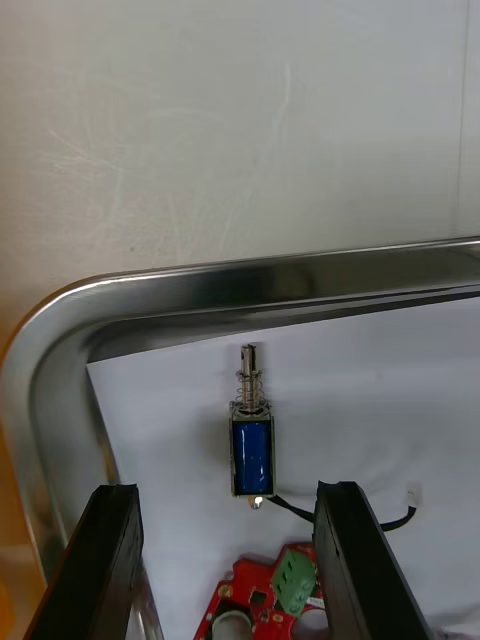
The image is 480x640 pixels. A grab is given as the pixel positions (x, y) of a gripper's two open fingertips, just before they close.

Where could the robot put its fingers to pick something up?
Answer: [[195, 417], [300, 410]]

